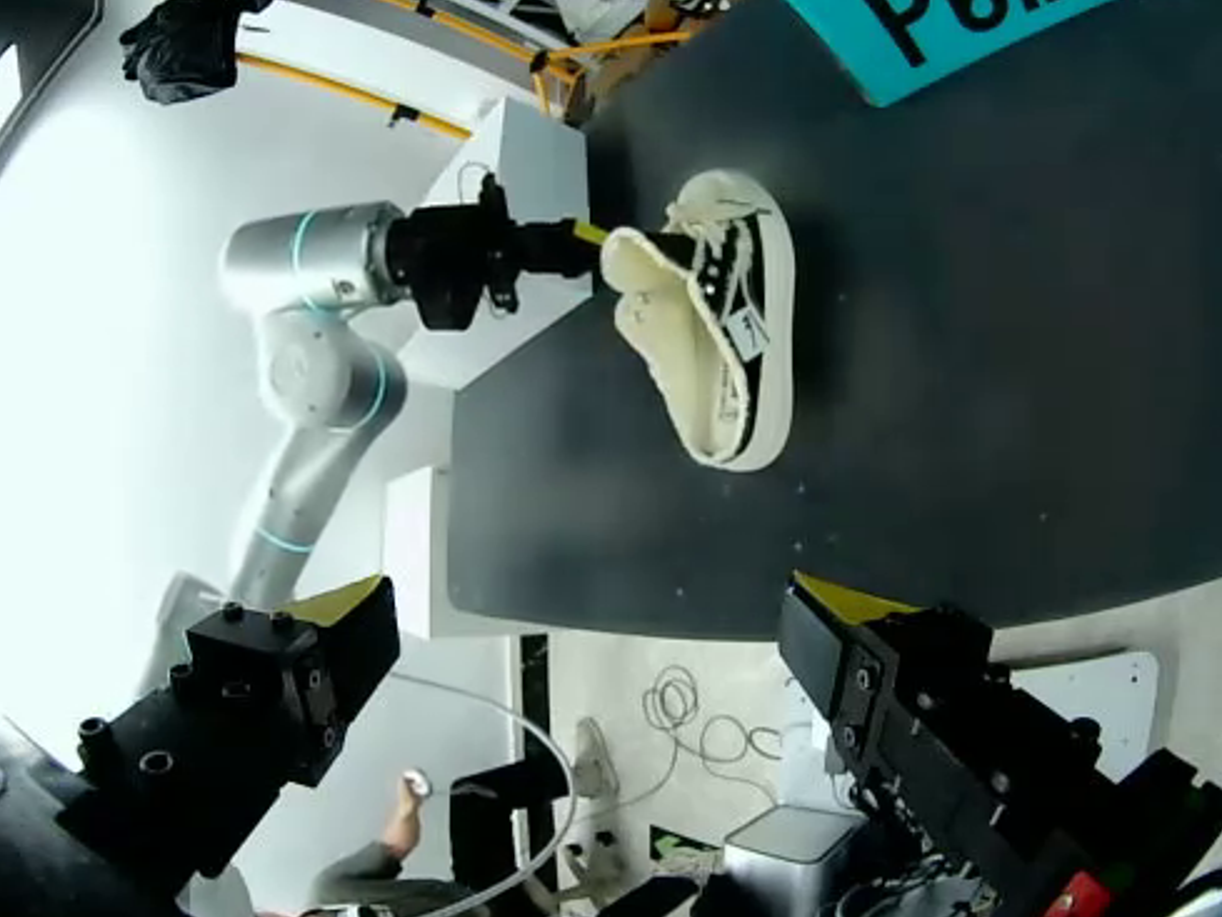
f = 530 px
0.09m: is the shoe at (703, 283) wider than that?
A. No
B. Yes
B
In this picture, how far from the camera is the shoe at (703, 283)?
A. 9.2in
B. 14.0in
B
